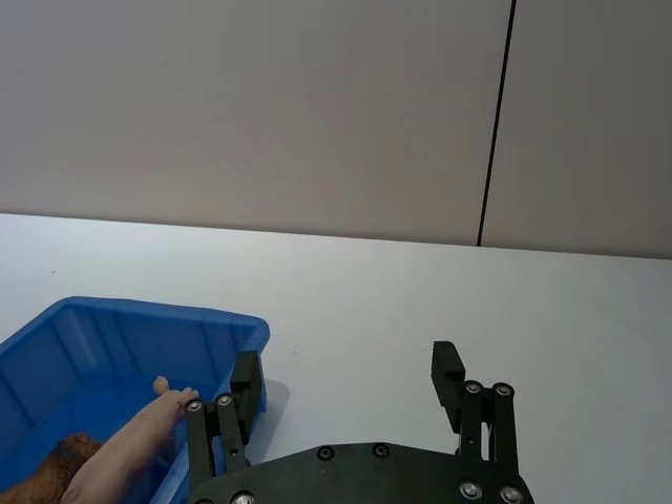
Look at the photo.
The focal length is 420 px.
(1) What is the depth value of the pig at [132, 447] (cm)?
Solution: 22.5 centimeters
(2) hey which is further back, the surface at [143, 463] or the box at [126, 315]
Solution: the box at [126, 315]
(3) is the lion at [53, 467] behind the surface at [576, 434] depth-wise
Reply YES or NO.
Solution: NO
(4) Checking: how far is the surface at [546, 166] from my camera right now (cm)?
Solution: 45.9 centimeters
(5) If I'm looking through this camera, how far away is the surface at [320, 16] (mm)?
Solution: 436 millimeters
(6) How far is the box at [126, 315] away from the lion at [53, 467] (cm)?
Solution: 10.8 centimeters
